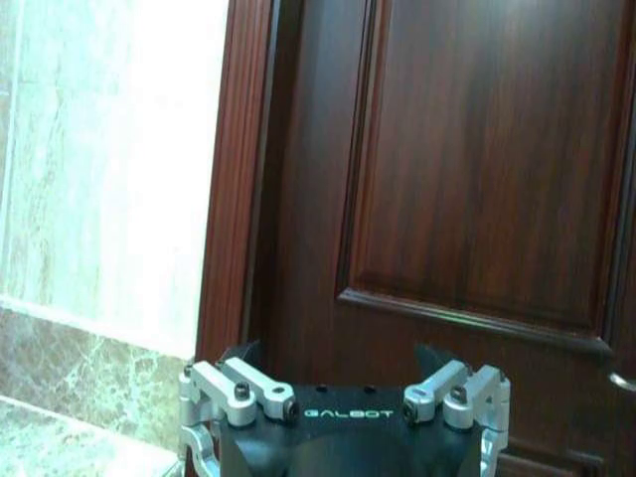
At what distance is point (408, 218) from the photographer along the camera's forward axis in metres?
0.545

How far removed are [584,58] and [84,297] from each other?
0.857 m

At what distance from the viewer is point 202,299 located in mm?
474

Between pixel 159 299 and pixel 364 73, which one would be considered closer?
pixel 159 299

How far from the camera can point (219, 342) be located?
0.470 metres

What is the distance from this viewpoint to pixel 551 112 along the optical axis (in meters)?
0.515

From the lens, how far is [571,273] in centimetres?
50.7

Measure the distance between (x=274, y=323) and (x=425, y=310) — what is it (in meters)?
0.260

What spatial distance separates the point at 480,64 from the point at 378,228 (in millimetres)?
264

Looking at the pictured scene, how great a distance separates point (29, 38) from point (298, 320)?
1.950ft

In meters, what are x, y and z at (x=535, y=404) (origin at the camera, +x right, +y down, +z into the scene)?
(0.335, 0.195, 0.510)

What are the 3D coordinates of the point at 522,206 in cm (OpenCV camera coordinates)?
(31.9, -4.3, 51.9)

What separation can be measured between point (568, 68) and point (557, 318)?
0.300 meters

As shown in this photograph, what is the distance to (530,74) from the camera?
52.0 centimetres

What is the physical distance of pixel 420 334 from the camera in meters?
0.537

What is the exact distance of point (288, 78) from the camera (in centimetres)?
54.2

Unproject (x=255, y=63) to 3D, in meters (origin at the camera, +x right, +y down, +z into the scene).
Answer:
(-0.102, -0.198, 0.473)

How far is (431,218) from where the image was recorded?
0.539 m

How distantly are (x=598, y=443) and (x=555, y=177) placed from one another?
31.7 centimetres
